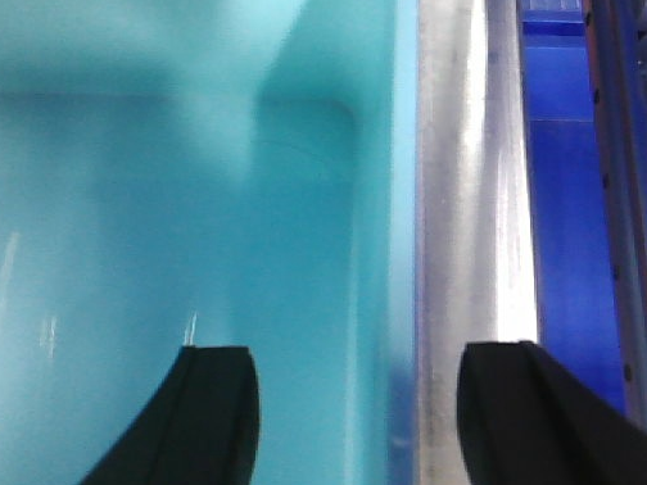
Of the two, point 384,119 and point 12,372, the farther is point 12,372.
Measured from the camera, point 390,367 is 11.7cm away.
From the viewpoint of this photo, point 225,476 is 8.1cm away.
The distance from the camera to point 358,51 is 19.7cm.
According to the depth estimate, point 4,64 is 21.5cm from the camera.
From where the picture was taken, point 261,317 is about 21.0cm away.
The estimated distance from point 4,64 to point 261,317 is 11.9cm.
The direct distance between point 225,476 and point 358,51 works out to 14.8cm.
